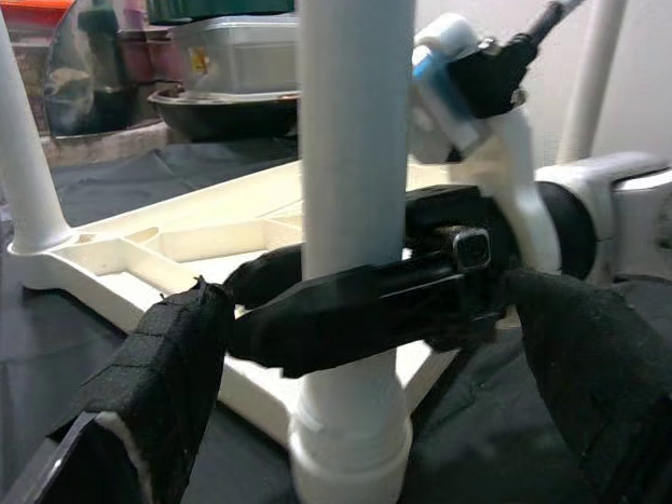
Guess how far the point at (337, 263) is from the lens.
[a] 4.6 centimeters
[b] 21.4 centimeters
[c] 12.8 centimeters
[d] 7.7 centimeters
c
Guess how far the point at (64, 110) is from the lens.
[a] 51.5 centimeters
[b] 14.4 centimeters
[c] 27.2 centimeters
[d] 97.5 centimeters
d
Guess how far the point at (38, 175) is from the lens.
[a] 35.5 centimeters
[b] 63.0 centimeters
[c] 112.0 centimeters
a
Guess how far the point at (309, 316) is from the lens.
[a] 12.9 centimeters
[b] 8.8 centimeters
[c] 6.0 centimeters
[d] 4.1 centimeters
a
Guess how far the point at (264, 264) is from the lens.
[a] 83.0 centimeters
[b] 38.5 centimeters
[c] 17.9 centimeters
c
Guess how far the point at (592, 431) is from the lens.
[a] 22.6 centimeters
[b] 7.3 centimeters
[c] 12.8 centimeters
b
